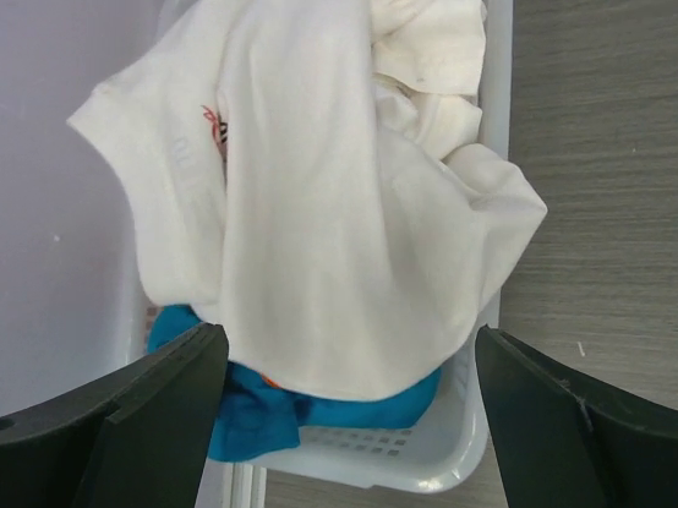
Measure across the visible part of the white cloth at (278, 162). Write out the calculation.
Actual size ≈ 21.4 cm
Edge pixels: (171, 30), (441, 361)
Size in pixels = sqrt((441 - 171)^2 + (361 - 30)^2) = 427 px
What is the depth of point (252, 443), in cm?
28.8
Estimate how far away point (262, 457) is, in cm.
29.4
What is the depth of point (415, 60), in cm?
26.3
